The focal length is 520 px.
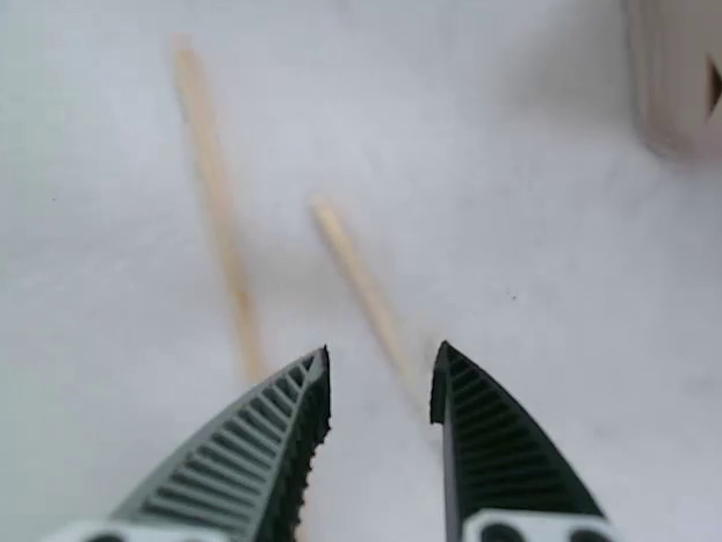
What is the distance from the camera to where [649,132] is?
146mm

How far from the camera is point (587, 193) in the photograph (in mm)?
152

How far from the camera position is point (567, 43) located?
0.142 metres

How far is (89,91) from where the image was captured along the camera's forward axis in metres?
0.154

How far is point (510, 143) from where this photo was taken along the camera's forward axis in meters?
0.149

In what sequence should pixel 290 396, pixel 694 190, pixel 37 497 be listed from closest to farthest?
pixel 290 396, pixel 694 190, pixel 37 497

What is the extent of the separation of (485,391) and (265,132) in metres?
0.096

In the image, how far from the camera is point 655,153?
0.483 ft

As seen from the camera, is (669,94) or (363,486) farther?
(363,486)

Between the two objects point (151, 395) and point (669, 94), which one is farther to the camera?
point (151, 395)

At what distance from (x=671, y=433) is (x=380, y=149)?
0.133 metres

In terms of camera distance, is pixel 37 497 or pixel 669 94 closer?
pixel 669 94

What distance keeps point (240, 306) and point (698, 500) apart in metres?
0.170

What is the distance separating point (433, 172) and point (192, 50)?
0.077 metres

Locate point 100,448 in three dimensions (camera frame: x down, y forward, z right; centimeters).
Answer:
(6.4, 19.0, -9.4)

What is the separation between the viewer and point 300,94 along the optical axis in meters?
0.150

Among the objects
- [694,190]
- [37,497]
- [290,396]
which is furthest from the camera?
[37,497]

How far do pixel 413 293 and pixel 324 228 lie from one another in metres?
0.035

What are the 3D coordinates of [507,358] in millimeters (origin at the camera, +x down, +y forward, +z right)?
(28, 169, 47)

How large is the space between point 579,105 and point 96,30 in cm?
13.7

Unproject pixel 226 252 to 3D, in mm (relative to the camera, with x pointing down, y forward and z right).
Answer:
(-6, 165, -42)

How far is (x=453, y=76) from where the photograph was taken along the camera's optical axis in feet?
0.478

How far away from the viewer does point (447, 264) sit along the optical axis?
0.528ft
